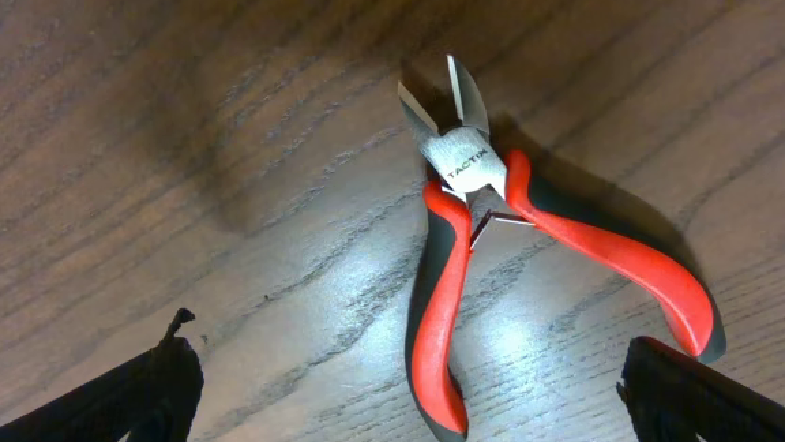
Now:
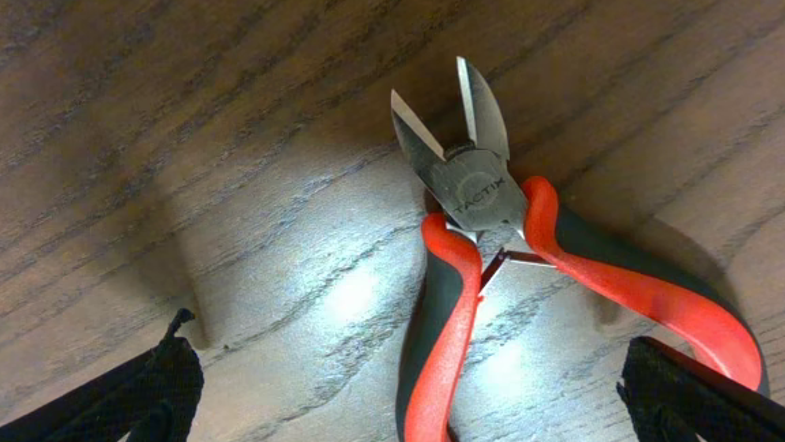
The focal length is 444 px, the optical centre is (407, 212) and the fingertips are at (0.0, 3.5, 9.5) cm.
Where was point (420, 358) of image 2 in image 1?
[422, 307]
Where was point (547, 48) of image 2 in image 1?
[519, 48]
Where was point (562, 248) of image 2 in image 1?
[534, 206]
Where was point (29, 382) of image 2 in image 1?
[109, 325]
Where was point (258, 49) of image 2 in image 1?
[296, 53]
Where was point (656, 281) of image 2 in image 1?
[621, 238]
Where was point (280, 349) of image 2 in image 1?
[309, 300]
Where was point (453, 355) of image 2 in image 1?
[449, 302]
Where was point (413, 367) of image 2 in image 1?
[418, 313]
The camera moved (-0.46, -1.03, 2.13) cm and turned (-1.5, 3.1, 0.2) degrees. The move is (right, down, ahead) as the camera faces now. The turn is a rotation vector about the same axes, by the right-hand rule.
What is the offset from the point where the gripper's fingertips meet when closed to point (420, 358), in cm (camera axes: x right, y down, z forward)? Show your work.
Match in image 1: (422, 307)
Lens distortion: small
With the camera's turn undone = (422, 307) rotated by (1.5, -3.1, -0.2) degrees = (398, 295)
Parallax in y = 295 - 358 = -63 px
Pixels from centre = 295 - 212 = 83 px
Depth = (focal length × move down - pixels from centre × move ahead) / parallax = (444 × (-1.03) - 83 × 2.13) / (-63) = (-457.32 - 176.79) / (-63) = -634.11 / (-63) = 10.1 cm
Right of the camera = (x - centre x) × depth / focal length = (420 - 407) × 10.1 / 444 = 0.3 cm
Down from the camera = (y - centre y) × depth / focal length = (358 - 212) × 10.1 / 444 = 3.3 cm
From the fingertips = (right, down, depth) - fingertips = (0.3, 3.3, 10.1) - (0.0, 3.5, 9.5) = (0.3, -0.2, 0.6) cm
Between the fingers? maybe
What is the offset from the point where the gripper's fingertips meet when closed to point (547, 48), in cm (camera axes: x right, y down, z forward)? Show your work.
Match in image 1: (519, 48)
Lens distortion: small
With the camera's turn undone = (519, 48) rotated by (1.5, -3.1, -0.2) degrees = (494, 36)
Parallax in x = 494 - 547 = -53 px
Pixels from centre = 494 - 407 = 87 px
Depth = (focal length × move right - pixels from centre × move ahead) / parallax = (444 × (-0.46) - 87 × 2.13) / (-53) = (-204.24 - 185.31) / (-53) = -389.55 / (-53) = 7.4 cm
Right of the camera = (x - centre x) × depth / focal length = (547 - 407) × 7.4 / 444 = 2.3 cm
Down from the camera = (y - centre y) × depth / focal length = (48 - 212) × 7.4 / 444 = -2.7 cm
From the fingertips = (right, down, depth) - fingertips = (2.3, -2.7, 7.4) - (0.0, 3.5, 9.5) = (2.3, -6.2, -2.1) cm
Between the fingers? no
